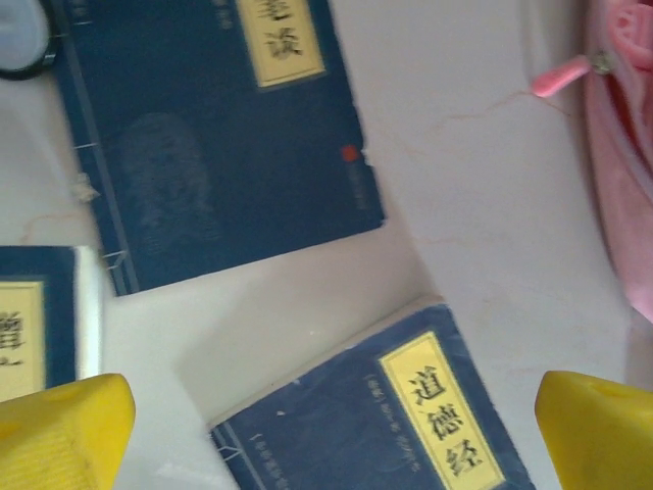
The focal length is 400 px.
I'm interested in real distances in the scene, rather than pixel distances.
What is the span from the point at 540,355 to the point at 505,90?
0.160m

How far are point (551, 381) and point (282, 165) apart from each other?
13.8 centimetres

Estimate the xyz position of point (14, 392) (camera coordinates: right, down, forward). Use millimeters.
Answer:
(-122, 58, 156)

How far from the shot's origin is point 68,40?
6.85 inches

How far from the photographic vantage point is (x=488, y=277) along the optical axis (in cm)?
23.0

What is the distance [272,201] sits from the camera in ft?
0.610

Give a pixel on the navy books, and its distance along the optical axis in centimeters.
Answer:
(219, 153), 18.3 centimeters

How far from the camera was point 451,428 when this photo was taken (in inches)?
8.03

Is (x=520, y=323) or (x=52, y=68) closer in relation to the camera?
(x=52, y=68)

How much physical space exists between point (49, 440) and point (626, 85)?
291mm

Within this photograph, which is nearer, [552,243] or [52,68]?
[52,68]

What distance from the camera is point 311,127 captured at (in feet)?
0.614

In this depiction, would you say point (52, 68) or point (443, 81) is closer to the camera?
point (52, 68)

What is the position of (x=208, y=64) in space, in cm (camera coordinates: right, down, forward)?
(-5.4, -8.3, 18.4)

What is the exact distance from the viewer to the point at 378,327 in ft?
0.652

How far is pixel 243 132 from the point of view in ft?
0.605

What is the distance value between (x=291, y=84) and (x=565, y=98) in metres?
0.179

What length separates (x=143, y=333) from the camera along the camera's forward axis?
0.184m
